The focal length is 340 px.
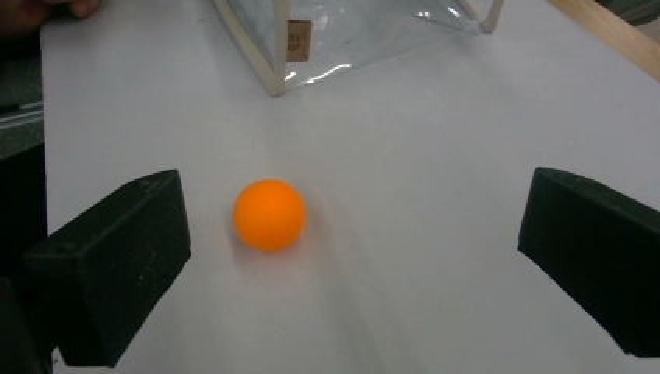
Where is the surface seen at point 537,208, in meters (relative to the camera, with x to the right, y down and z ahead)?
(0.051, 0.005, 0.082)

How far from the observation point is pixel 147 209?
0.070 meters

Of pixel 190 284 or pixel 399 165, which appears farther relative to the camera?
pixel 399 165

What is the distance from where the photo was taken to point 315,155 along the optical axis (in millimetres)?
242

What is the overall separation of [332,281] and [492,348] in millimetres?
93

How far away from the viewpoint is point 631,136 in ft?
0.882

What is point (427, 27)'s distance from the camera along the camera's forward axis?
1.096 ft

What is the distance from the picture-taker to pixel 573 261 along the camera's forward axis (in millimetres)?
74

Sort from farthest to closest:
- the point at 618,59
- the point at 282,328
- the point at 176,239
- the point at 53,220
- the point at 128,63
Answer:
the point at 618,59 > the point at 128,63 > the point at 53,220 > the point at 282,328 > the point at 176,239

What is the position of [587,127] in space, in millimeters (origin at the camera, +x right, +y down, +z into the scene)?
(209, -48, 272)

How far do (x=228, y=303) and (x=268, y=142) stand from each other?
11.4 cm

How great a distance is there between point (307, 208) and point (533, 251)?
0.150 m

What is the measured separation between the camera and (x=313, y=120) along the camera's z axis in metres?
0.260

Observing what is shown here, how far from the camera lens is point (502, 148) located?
0.255 metres

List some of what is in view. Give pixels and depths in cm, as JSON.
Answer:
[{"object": "ball", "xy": [268, 215], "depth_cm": 17.9}]

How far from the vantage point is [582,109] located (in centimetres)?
28.3

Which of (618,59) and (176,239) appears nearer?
(176,239)
